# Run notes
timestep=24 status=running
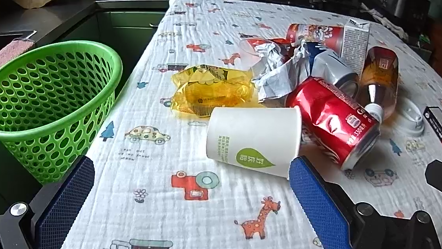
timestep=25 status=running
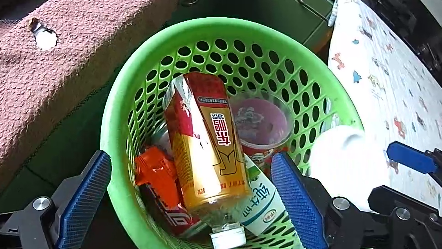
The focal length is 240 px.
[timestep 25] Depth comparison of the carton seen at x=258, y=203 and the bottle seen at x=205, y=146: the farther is the carton.
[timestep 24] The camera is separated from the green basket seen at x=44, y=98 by 46 centimetres.
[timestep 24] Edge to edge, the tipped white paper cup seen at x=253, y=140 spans 6 centimetres.
